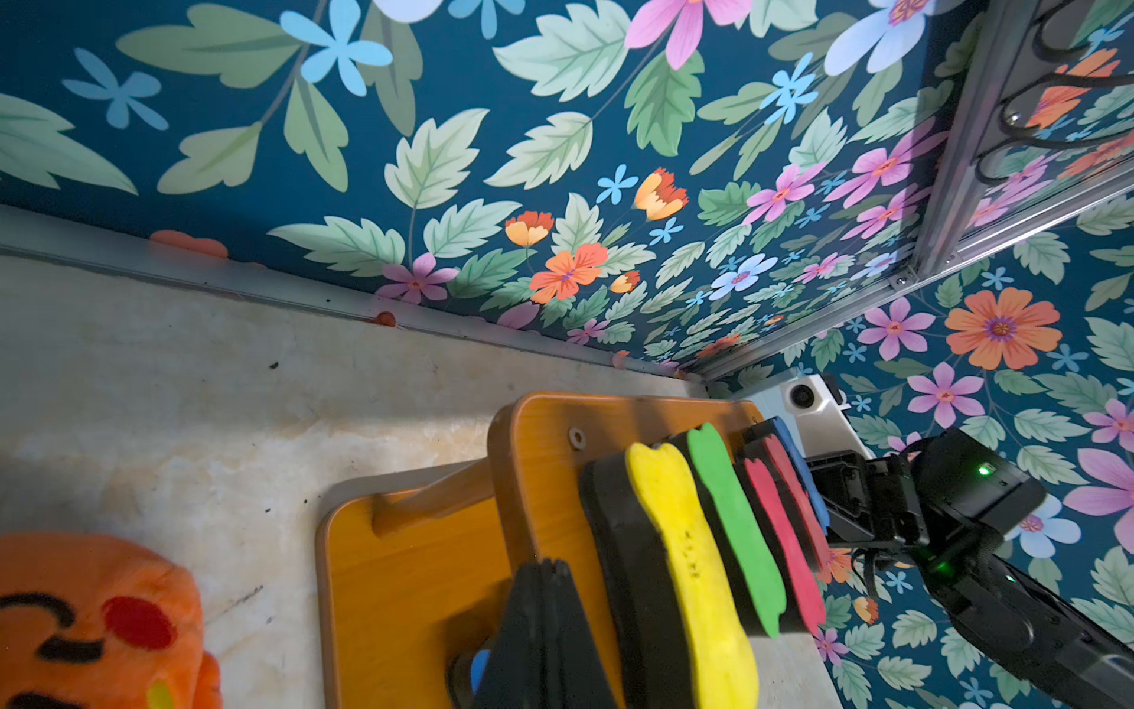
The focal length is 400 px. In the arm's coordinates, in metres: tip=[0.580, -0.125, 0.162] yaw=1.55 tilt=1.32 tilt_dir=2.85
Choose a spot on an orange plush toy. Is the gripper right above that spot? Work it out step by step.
Orange plush toy: pixel (100, 609)
Spot straight below the gripper: (303, 650)
Error right in the image: about -0.073 m
Error up in the image: about -0.003 m
Image right, in the arm's axes = (cos(yaw), sin(yaw)) = (cos(1.55), sin(1.55)) = (0.021, 1.000)
Image up, in the arm's axes = (-sin(yaw), cos(yaw)) = (-1.000, 0.021)
Move = error right * image right + error up * image up = -0.073 * (0.021, 1.000) + (-0.003) * (-1.000, 0.021) = (0.001, -0.073) m
New position = tip + move = (0.580, -0.125) + (0.001, -0.073) = (0.581, -0.198) m
Distance to move = sqrt(0.001^2 + (-0.073)^2) = 0.073 m
Lined up (within 0.02 m)? 0.073 >= 0.02, so no
